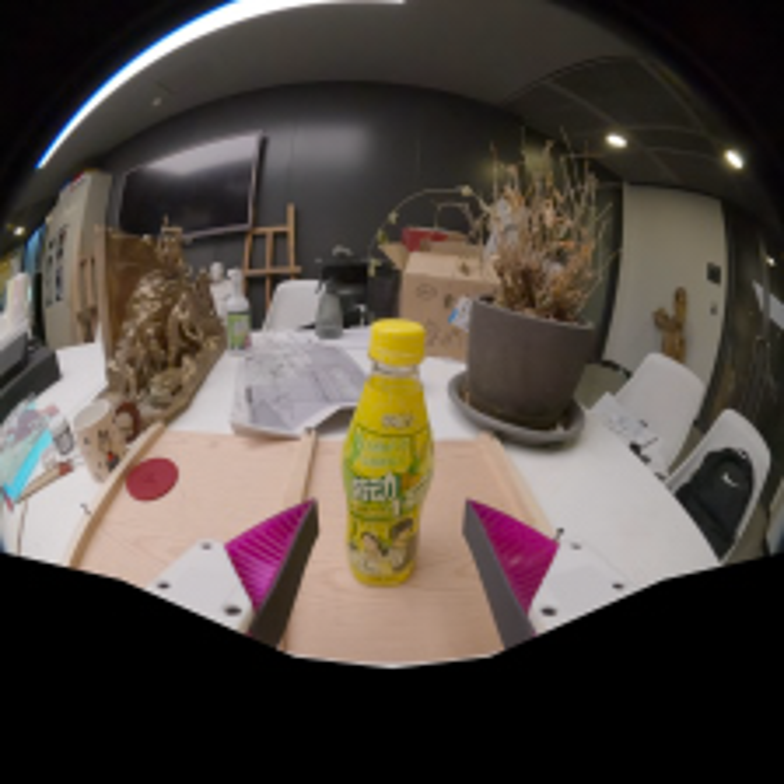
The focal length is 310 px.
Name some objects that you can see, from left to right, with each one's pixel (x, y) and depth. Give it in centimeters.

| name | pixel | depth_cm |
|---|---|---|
| red round coaster | [152, 481] | 30.1 |
| light wooden board | [229, 484] | 33.4 |
| clear green-label bottle | [239, 320] | 70.0 |
| white chair | [292, 306] | 168.1 |
| yellow beverage bottle | [390, 442] | 17.6 |
| cardboard box | [432, 285] | 73.9 |
| gray plant pot | [519, 369] | 43.0 |

